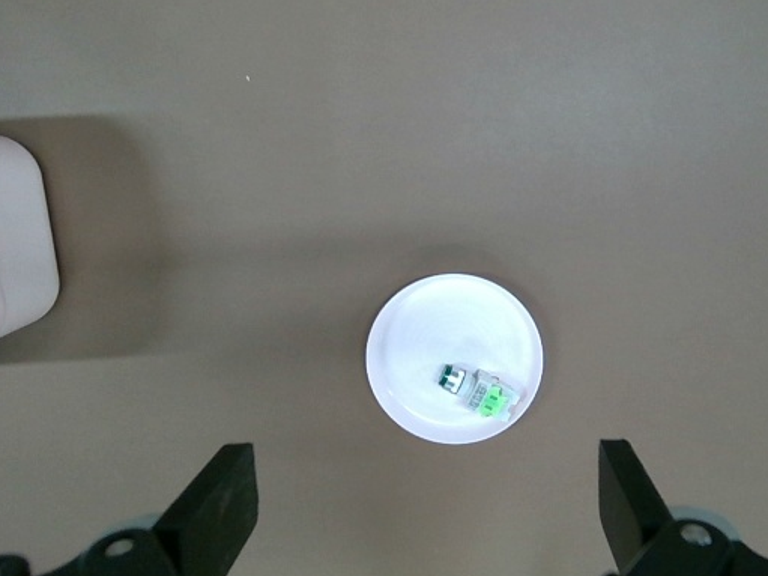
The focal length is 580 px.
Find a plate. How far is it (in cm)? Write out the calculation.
Location: (457, 319)
Opposite edges: (367, 358), (541, 358)
Size in pixels = 541 − 367 = 174 px
Real size ≈ 18.1 cm
Distance = focal length × real size / size in pixels = 580 × 18.1 / 174 = 60.3 cm
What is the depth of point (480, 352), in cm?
60.9
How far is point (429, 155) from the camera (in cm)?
59.0
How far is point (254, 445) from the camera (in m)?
0.637
